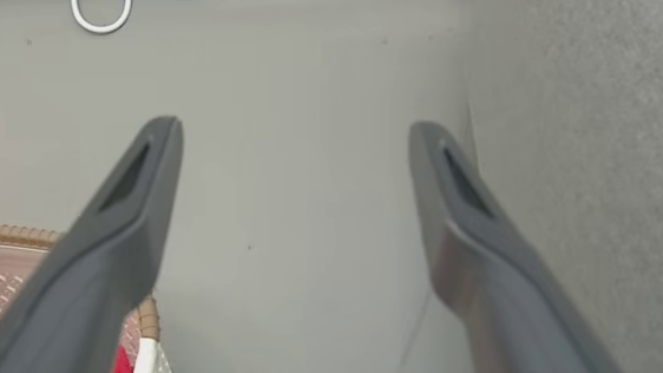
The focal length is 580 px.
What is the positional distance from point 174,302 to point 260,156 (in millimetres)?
160

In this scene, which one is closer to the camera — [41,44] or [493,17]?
[493,17]

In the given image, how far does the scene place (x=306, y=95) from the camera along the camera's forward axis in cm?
61.0

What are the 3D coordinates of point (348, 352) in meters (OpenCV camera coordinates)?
(0.012, 0.127, 0.468)

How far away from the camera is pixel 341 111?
1.954ft

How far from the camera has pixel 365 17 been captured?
66.9cm

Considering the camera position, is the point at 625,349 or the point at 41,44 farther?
the point at 41,44

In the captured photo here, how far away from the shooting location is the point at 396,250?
0.512 meters

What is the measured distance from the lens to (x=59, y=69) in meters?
0.640

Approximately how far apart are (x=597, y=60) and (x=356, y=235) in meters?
0.317

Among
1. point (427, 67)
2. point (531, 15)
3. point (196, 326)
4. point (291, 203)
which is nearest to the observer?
point (531, 15)

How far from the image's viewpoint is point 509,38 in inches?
12.99

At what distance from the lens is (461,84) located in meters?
0.610

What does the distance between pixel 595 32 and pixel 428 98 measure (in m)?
0.369

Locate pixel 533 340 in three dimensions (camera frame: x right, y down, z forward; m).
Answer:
(0.023, 0.017, 0.070)

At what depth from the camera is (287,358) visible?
1.533 ft

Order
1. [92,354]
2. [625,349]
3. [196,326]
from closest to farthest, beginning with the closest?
[92,354]
[625,349]
[196,326]

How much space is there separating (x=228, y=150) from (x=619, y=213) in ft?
1.384

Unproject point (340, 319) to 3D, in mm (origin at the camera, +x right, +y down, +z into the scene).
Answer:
(6, 105, 482)

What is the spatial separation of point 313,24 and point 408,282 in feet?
1.081

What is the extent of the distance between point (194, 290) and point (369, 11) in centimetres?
38.3

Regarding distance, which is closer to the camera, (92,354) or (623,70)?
(92,354)

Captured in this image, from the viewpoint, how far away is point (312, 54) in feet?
2.100
